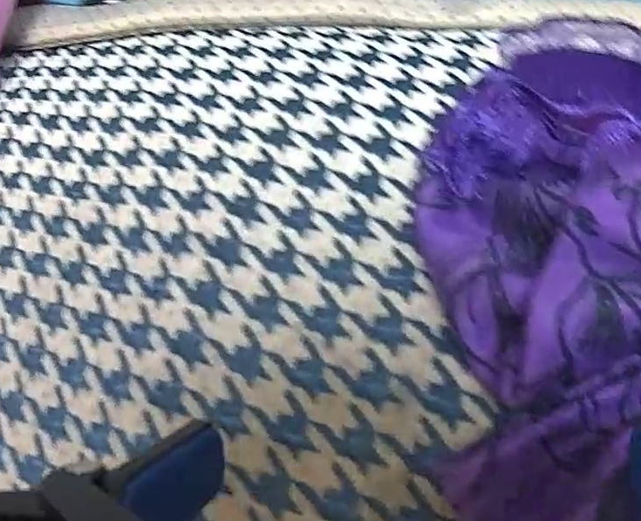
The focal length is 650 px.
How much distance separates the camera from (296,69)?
0.330 meters

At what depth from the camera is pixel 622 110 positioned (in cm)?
22.0

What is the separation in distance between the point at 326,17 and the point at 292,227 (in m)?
0.153

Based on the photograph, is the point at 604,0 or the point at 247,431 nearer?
the point at 247,431

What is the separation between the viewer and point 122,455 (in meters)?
0.220

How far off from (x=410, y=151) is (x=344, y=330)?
89 mm

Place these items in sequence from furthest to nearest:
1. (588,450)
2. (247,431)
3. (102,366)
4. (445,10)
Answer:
(445,10), (102,366), (247,431), (588,450)

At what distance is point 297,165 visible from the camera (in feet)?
0.941

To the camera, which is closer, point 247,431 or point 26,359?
point 247,431

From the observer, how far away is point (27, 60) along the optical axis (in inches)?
15.72

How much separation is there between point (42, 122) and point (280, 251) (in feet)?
0.614

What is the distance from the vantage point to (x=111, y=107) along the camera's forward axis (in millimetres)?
340

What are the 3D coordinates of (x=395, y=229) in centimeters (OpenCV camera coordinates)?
(3.0, -1.2, 25.7)

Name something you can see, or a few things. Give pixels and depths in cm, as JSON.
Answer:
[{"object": "blue-and-white houndstooth bed cover", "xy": [159, 285], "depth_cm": 26.3}]

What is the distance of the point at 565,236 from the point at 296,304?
0.103m

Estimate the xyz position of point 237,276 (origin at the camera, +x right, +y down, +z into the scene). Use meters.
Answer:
(-0.033, 0.006, 0.257)

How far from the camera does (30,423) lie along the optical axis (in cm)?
23.7

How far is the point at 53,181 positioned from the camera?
1.042 ft
